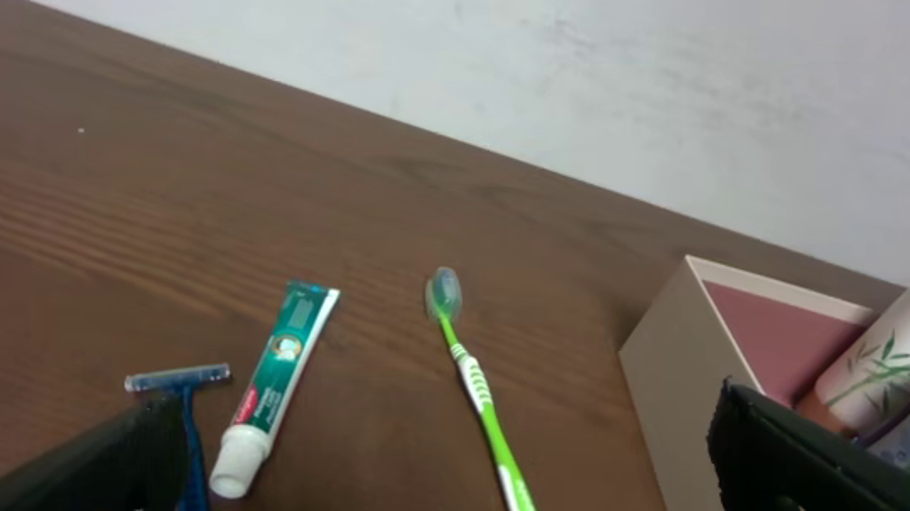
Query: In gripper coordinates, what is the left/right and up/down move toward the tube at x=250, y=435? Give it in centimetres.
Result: 8.1 left; 11.5 down
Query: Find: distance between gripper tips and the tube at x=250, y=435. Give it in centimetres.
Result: 17.3
